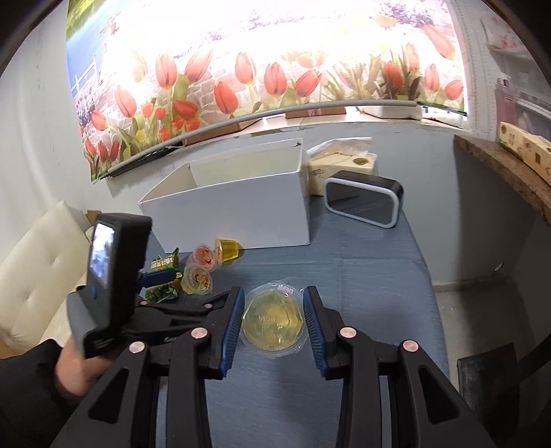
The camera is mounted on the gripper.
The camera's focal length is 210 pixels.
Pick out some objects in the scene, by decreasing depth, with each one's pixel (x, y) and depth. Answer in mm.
- white box: [414, 111], 443 mm
- tissue box: [320, 169], 396 mm
- white box: [257, 196], 283 mm

